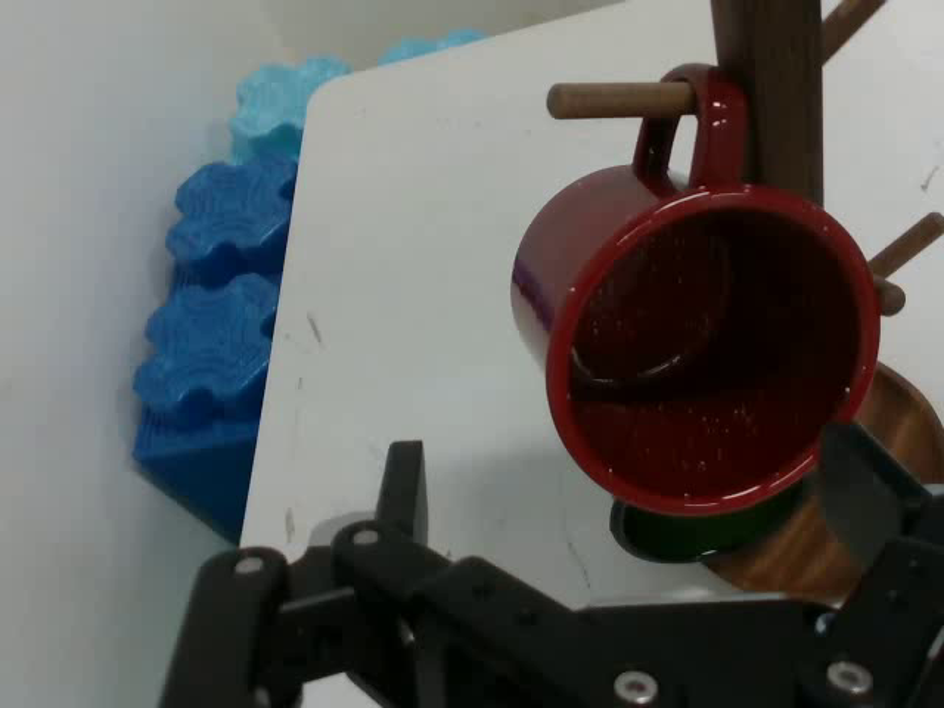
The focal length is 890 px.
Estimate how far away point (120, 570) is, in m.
0.678
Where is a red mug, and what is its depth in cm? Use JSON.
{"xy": [696, 317], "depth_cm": 34.1}
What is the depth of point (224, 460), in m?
0.708
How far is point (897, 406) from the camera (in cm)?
45.3
